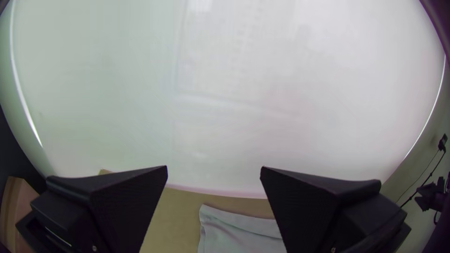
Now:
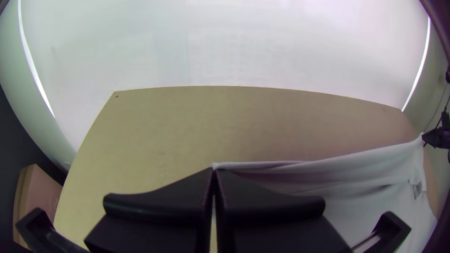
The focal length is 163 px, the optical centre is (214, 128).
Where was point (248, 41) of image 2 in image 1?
[228, 163]
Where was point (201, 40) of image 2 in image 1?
[183, 157]
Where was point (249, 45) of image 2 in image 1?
[229, 166]
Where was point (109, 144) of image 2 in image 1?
hidden
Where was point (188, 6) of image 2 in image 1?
[172, 127]
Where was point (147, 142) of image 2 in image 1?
hidden
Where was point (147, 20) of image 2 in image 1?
[130, 127]
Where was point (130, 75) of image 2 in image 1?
[116, 161]
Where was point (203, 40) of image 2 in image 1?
[184, 157]
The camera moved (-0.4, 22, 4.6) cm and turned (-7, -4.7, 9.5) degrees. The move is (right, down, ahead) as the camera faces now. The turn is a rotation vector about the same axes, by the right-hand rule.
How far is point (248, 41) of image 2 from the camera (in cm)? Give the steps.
Same point in image 1: (228, 163)
Lens distortion: too large to triangulate
Depth ≈ 31.8 cm
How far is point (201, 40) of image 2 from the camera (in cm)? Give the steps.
Same point in image 1: (183, 157)
Lens distortion: too large to triangulate
Depth ≈ 31.5 cm
